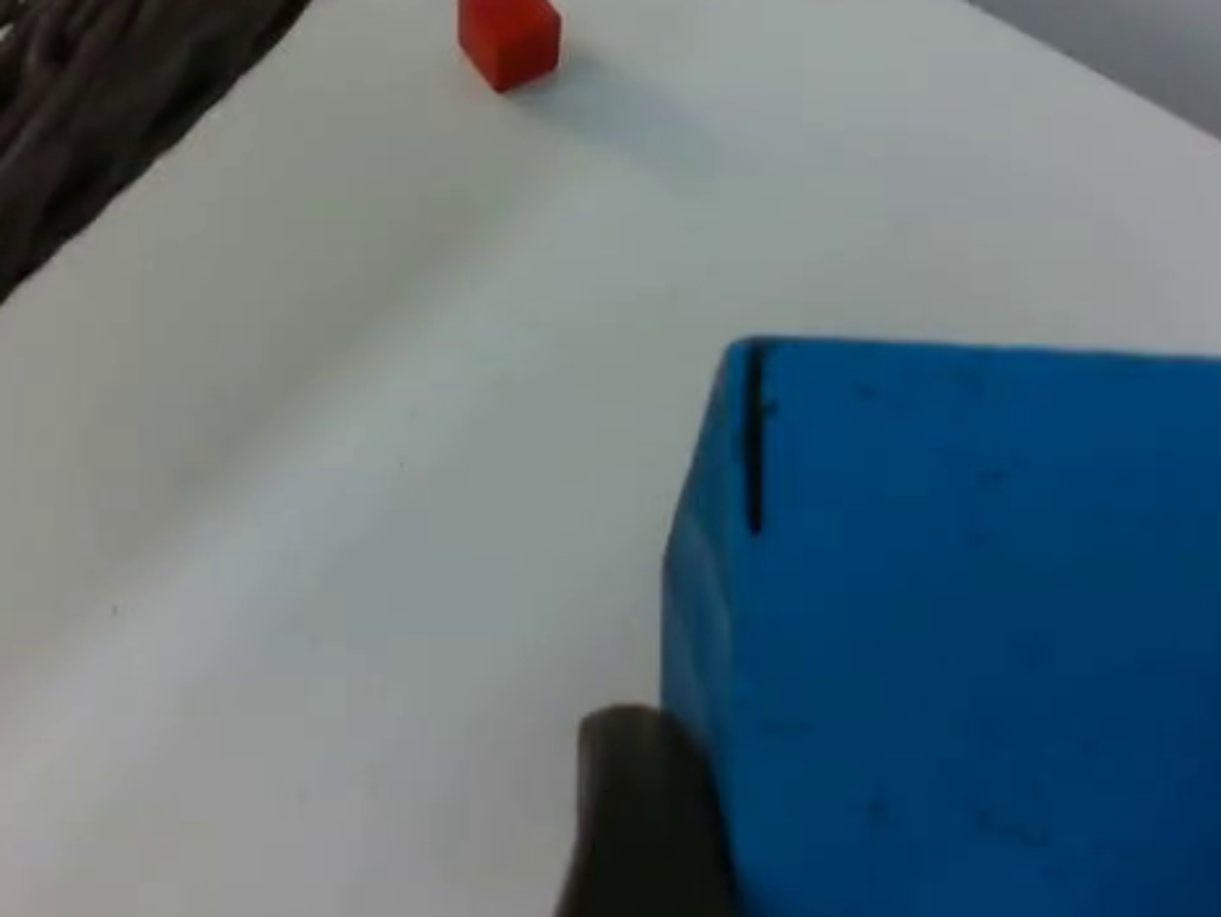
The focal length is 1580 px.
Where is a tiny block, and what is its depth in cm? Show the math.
Pixel: (507, 29)
Edge pixels: (463, 53), (554, 8)
Span in pixels = sqrt((554 - 463)^2 + (53 - 8)^2) = 102 px
Actual span: about 4.0 cm
Distance from the camera = focal length * actual span / span in pixels = 1580 * 4.0 / 102 = 62.0 cm
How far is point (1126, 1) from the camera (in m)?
0.62
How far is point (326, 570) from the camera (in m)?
0.50
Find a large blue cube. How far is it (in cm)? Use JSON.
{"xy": [975, 629], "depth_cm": 9.8}
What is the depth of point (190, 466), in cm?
51.9
